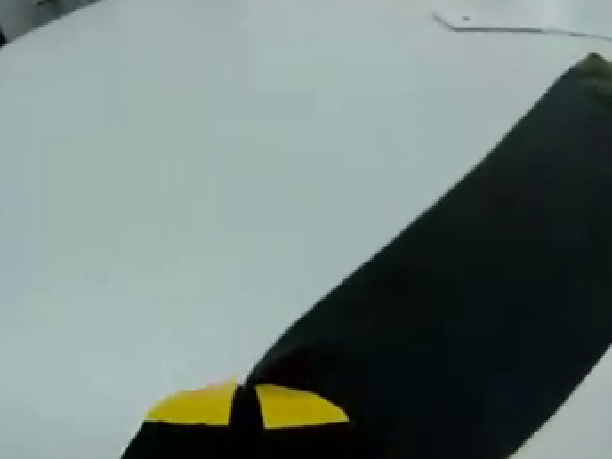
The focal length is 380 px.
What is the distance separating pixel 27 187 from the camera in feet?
0.78

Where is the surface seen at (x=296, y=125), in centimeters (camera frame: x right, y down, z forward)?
(-0.5, -6.8, 24.4)

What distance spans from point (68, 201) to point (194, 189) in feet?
0.32

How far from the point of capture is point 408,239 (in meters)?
0.17

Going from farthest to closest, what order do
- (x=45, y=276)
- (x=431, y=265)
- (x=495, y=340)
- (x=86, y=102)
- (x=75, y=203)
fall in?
1. (x=86, y=102)
2. (x=75, y=203)
3. (x=45, y=276)
4. (x=431, y=265)
5. (x=495, y=340)

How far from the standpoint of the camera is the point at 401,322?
14.3 cm

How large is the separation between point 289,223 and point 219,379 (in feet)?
0.28

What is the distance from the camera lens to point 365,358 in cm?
13.5

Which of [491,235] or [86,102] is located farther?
[86,102]

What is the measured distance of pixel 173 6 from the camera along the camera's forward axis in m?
0.50

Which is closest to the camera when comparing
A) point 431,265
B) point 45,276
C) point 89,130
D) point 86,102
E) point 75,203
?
point 431,265

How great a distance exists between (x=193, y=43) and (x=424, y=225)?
330 millimetres

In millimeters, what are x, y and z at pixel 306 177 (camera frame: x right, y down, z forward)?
(1, -29, 211)

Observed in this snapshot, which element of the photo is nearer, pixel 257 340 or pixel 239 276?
pixel 257 340

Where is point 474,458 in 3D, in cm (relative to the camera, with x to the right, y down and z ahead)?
(6.3, 8.0, 10.7)

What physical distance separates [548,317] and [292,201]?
0.14 m

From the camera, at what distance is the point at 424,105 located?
0.808ft

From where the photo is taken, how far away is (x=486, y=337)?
0.441ft

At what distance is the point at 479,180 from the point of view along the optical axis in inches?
7.56

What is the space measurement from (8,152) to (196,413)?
354mm

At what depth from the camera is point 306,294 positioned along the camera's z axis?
16.4 cm

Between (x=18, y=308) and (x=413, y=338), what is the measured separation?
0.21 m

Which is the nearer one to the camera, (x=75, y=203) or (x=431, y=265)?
(x=431, y=265)
